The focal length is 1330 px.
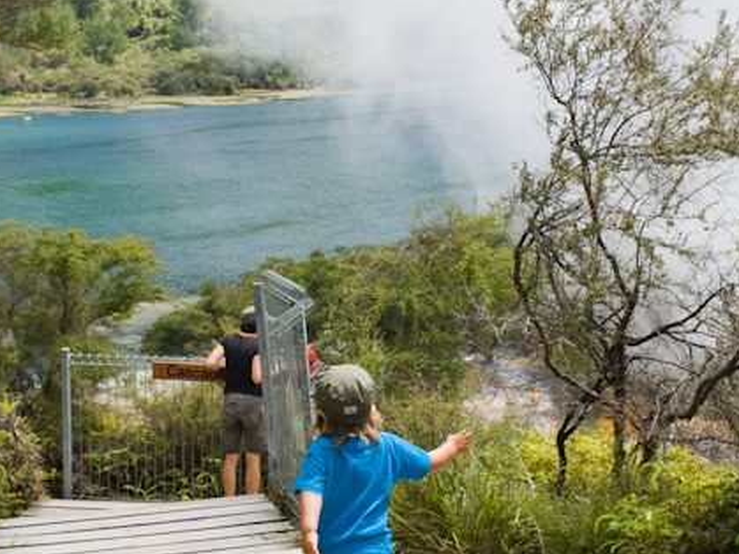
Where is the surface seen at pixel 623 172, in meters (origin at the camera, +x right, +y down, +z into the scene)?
(1.49, -0.62, 7.73)

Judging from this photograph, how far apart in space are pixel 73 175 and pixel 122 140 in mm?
2529

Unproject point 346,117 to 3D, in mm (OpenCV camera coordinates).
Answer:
(-480, -3544, 29878)

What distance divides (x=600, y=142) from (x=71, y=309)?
29.8 feet

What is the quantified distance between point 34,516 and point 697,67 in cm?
497

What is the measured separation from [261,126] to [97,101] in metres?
3.84

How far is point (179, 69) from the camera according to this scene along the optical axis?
103 feet

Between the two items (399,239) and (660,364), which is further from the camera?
(399,239)

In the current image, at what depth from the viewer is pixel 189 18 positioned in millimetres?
32823

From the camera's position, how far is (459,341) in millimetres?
12642

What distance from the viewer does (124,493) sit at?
12.8 meters

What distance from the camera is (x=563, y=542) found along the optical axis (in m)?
5.99

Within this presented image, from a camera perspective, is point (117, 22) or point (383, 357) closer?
point (383, 357)

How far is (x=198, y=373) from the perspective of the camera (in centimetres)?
1099

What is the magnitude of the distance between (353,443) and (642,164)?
12.2 feet

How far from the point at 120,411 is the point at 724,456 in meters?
7.32

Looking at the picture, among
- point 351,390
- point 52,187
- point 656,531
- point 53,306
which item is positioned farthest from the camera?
point 52,187

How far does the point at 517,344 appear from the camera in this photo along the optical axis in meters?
11.9

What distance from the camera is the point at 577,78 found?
7662mm

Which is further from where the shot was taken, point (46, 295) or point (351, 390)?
point (46, 295)

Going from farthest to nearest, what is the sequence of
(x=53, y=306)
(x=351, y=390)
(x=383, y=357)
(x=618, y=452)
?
1. (x=53, y=306)
2. (x=383, y=357)
3. (x=618, y=452)
4. (x=351, y=390)

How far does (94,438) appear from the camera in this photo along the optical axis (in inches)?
527

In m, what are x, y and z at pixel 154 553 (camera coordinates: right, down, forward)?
(-1.19, 1.54, 7.52)
